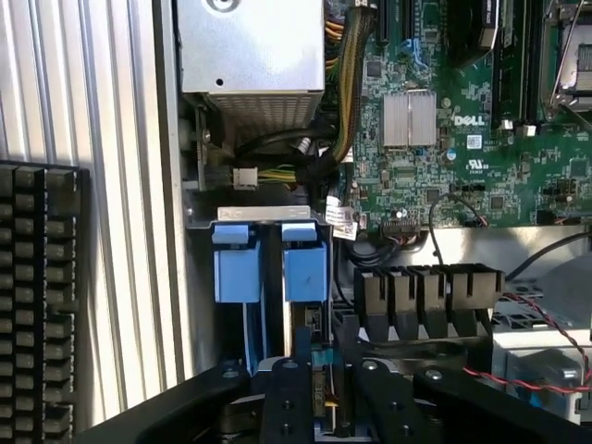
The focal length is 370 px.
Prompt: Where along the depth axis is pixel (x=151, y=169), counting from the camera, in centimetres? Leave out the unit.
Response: 33.0

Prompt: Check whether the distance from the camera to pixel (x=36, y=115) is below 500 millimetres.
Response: Yep.

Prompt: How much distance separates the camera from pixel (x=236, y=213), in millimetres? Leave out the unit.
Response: 176

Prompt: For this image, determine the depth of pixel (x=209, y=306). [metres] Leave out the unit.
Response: 0.203

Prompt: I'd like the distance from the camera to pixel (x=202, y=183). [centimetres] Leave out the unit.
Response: 18.4

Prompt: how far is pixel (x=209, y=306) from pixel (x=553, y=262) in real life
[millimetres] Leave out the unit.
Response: 319

